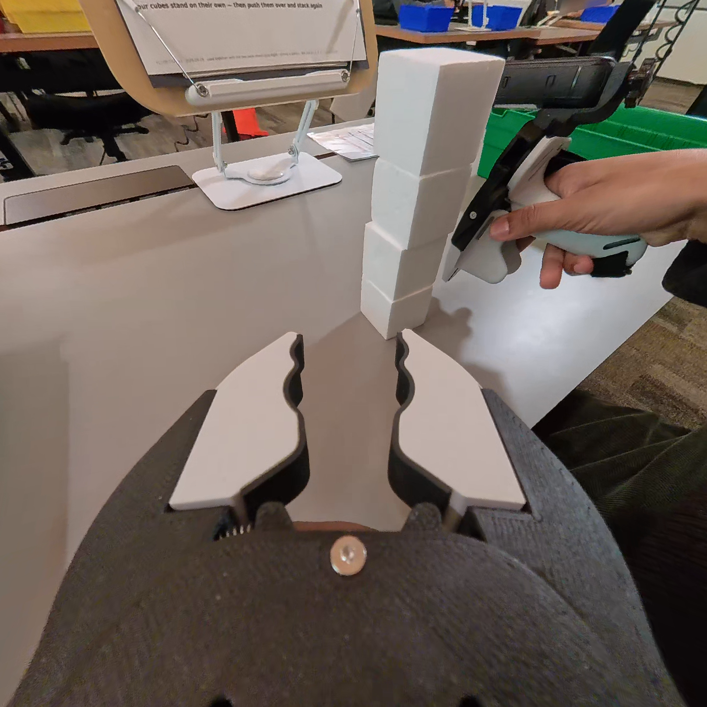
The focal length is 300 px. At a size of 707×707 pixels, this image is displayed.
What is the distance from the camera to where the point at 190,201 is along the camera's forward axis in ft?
1.519

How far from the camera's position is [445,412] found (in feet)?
0.274

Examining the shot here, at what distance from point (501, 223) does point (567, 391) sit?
0.157 meters

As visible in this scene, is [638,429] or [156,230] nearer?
[638,429]

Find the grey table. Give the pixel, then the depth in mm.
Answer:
(172, 306), 316 mm

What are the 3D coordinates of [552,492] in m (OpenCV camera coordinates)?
(0.042, 0.030, 0.063)

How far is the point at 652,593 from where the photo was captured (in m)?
0.145

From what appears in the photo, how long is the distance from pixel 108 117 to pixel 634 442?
7.678ft

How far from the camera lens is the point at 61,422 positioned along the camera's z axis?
231 mm

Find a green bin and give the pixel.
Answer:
[612,130]

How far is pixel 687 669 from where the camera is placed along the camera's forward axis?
4.91 inches

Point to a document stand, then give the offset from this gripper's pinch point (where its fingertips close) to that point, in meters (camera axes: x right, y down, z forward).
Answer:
(267, 176), offset (-0.143, -0.290, 0.356)

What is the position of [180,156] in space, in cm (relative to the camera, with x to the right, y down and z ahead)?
(-33.7, -38.5, 57.9)

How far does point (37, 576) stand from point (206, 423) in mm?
204

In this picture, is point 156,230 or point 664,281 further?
point 156,230

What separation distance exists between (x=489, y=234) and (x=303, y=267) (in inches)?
8.24

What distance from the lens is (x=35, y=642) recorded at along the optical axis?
0.155 metres

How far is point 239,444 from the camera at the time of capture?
0.074m

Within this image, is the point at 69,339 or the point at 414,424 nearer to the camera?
the point at 414,424

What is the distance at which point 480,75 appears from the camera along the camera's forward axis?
0.156 m
